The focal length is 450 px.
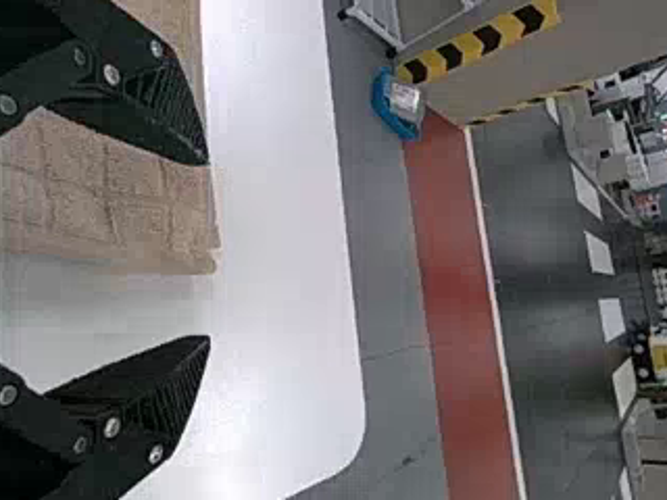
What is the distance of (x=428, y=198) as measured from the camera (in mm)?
2338

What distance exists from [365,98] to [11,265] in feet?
6.427

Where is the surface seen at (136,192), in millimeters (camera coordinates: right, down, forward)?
(-107, -31, 258)

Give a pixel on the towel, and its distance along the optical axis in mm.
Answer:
(105,196), 245 mm

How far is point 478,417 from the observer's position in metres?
2.311

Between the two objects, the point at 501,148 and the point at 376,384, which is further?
the point at 501,148

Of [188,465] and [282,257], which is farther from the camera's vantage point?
[282,257]

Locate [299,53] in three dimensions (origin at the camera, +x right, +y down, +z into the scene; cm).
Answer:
(-2.9, -17.0, 39.2)

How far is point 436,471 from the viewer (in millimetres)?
1908

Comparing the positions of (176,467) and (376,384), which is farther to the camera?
(376,384)

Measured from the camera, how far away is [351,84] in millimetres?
1957

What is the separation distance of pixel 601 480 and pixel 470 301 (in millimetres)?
2953

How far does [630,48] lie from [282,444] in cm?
254.1

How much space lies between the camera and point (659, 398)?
6.582m

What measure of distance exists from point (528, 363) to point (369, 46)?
2.357m

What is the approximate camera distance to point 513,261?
325.4 cm

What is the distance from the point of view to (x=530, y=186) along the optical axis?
4.056 m

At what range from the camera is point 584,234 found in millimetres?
5742
